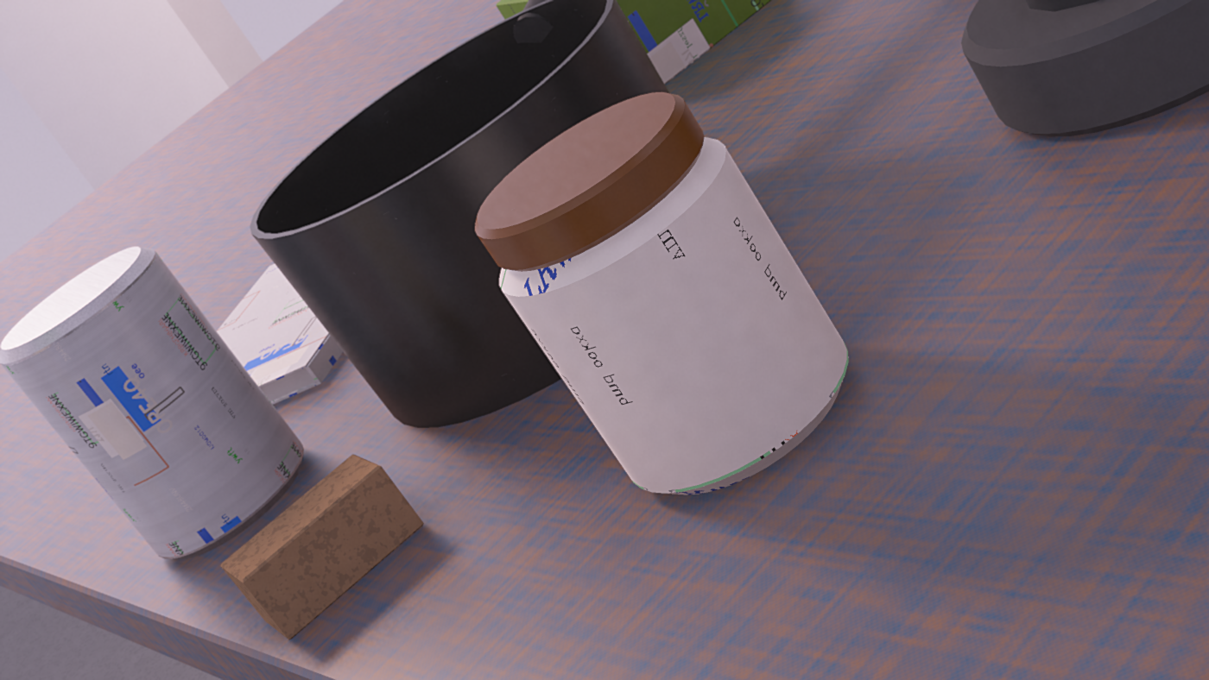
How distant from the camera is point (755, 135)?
774mm

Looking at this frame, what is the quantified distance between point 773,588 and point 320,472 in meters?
0.304

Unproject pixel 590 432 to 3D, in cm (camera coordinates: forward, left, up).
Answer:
(61.1, 0.5, -3.2)

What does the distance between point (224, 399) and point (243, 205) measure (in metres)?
0.574

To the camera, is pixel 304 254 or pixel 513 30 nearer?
pixel 304 254

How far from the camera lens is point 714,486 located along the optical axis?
20.55 inches

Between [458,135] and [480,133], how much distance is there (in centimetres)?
16.9

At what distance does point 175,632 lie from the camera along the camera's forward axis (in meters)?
0.683

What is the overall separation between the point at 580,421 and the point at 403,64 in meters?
0.802

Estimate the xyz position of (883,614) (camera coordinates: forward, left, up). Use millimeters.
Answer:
(429, -66, -66)

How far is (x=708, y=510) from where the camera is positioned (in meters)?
0.519

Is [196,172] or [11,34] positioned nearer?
[196,172]

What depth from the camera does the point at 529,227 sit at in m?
0.492

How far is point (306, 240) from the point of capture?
2.156 ft

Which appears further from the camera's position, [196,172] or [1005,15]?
[196,172]

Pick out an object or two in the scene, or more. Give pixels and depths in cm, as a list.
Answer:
- can [154,404]: 69.3 cm
- pot [419,232]: 64.0 cm

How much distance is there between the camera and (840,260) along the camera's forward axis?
61.5cm

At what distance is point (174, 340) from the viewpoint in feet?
2.292
